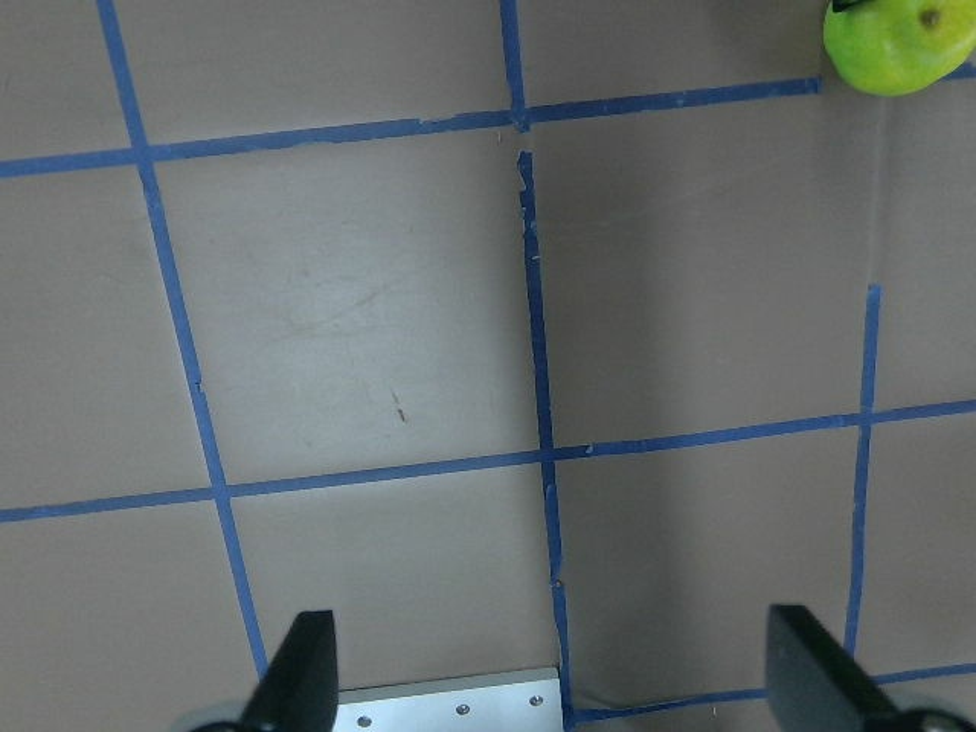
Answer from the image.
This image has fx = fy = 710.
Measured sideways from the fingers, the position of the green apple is 20.6 centimetres to the right.
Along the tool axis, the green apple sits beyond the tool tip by 25.6 centimetres.
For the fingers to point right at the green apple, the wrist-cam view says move up.
